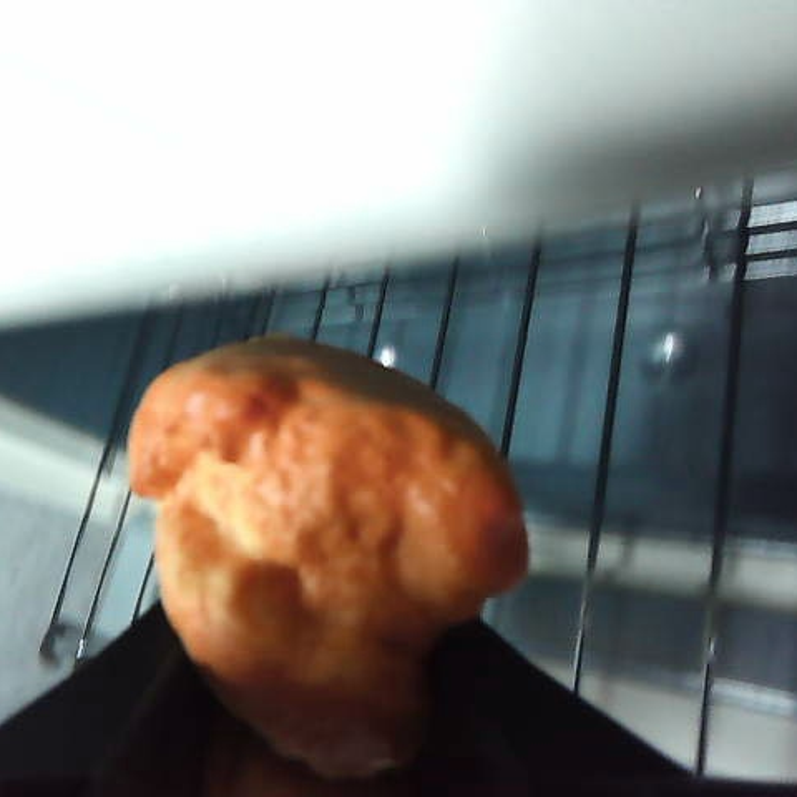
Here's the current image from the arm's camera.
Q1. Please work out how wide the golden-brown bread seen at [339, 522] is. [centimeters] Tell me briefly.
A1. Something like 4.3 cm.

